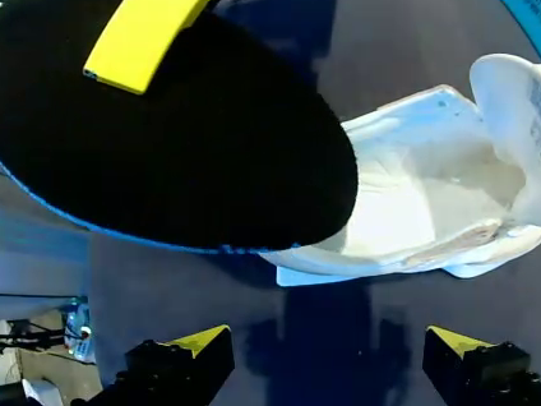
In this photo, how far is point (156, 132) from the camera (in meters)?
0.07

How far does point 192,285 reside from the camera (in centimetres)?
22.9

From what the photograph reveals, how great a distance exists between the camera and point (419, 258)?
108mm

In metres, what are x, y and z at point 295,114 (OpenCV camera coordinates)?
(0.009, -0.036, 0.104)

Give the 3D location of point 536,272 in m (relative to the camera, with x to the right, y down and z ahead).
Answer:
(0.250, 0.060, 0.155)

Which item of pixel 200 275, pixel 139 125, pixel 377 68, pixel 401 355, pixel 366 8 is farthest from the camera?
pixel 366 8

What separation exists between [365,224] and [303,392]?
0.494 feet

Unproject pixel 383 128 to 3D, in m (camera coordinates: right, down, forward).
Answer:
(0.061, -0.044, 0.138)

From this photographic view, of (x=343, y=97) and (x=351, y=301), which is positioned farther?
(x=343, y=97)

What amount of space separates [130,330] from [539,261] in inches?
16.65

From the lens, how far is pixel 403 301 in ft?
0.60

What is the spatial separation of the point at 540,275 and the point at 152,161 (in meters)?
0.31

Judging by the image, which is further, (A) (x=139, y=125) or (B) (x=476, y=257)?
(B) (x=476, y=257)

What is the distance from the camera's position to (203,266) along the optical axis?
0.23 metres

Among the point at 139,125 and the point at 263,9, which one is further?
the point at 263,9

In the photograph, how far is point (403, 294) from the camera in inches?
7.32

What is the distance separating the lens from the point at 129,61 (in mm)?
66

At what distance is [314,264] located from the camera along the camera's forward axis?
0.416 ft

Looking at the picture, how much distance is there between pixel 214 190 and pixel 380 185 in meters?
0.15

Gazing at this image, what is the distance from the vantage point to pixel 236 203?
83mm

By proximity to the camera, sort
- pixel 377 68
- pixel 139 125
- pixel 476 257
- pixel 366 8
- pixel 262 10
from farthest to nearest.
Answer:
pixel 262 10, pixel 366 8, pixel 377 68, pixel 476 257, pixel 139 125

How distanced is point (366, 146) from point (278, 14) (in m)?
0.28

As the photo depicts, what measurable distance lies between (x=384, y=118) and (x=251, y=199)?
0.302 feet
